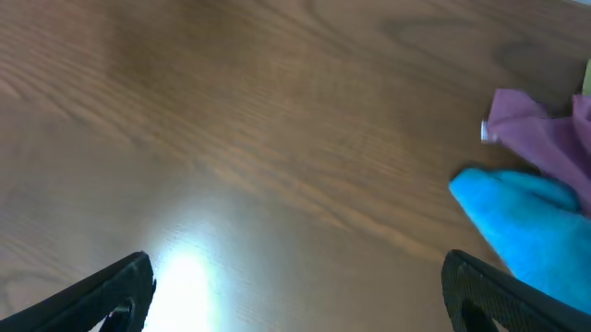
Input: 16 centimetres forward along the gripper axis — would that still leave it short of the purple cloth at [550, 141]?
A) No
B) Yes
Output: B
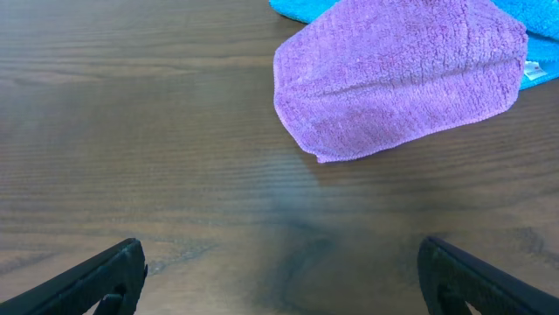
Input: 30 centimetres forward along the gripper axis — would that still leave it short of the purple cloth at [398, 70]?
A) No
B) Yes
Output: A
